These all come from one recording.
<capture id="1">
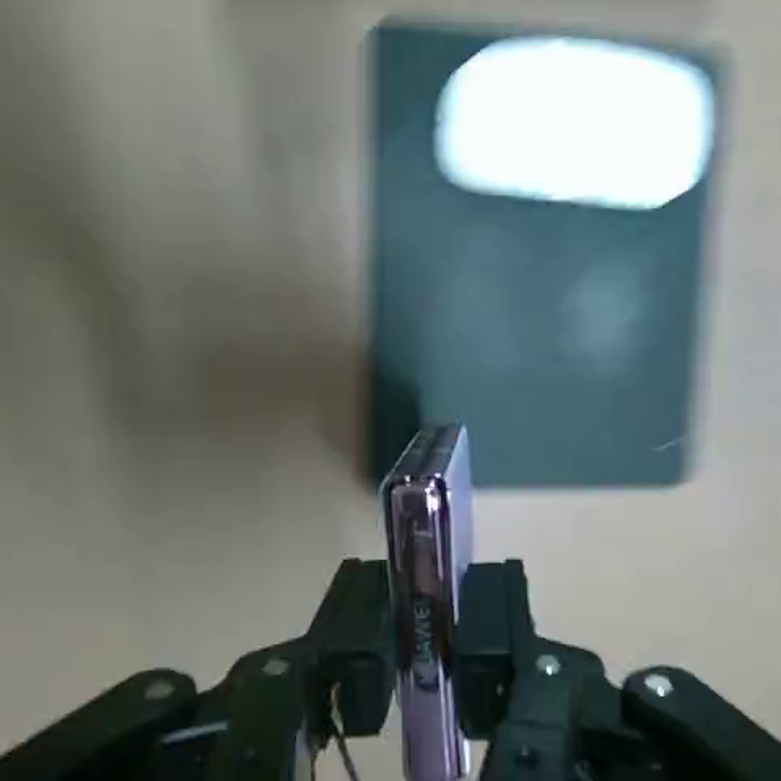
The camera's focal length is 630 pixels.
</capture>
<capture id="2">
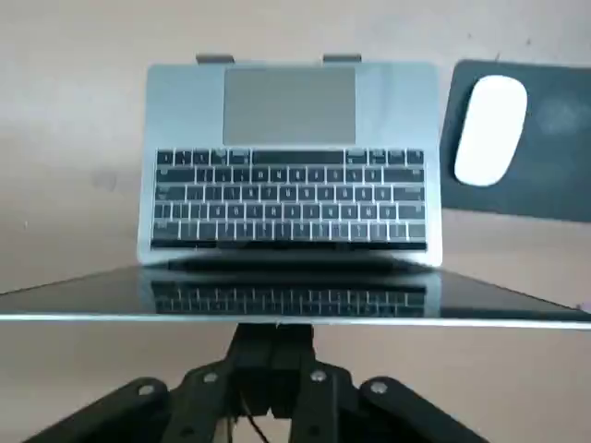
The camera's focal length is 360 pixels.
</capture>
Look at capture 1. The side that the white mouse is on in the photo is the right.
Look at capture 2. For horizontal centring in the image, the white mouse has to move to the left.
